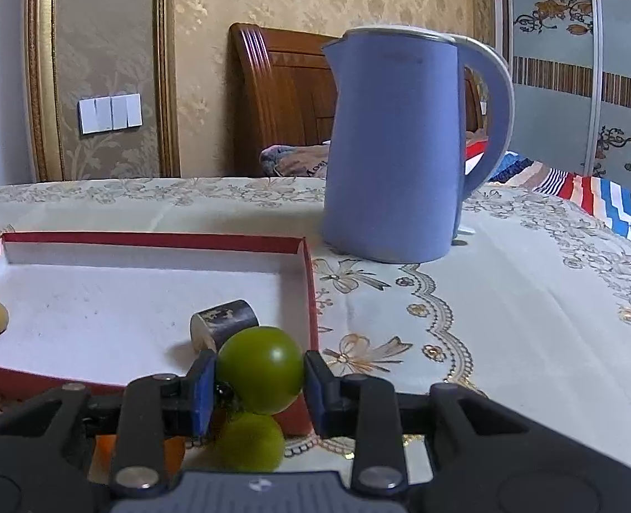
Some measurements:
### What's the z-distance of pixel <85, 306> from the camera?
29.5cm.

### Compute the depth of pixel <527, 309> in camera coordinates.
33.6cm.

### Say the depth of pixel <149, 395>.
8.4cm.

